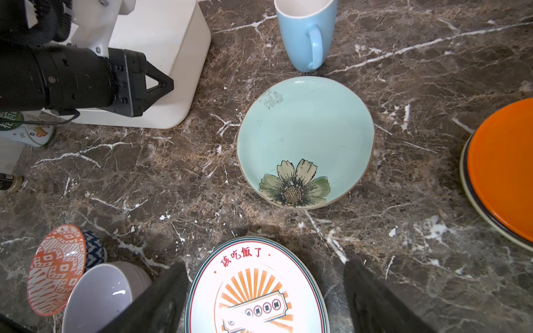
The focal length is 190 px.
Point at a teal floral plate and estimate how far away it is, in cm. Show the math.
Pixel: (306, 139)
Edges: (239, 131), (371, 153)
Size in the image = √((371 - 239)² + (153 - 131)²) = 134 px
Physical size ≈ 19.5 cm
Distance = focal length × physical size / size in the image = 190 × 19.5 / 134 = 27.6 cm
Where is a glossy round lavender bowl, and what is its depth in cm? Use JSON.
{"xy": [112, 283], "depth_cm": 27.5}
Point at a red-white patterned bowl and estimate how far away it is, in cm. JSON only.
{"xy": [71, 250], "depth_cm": 32.9}
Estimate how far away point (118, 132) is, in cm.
41.0
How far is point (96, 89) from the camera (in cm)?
20.0
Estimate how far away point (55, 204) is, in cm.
40.2
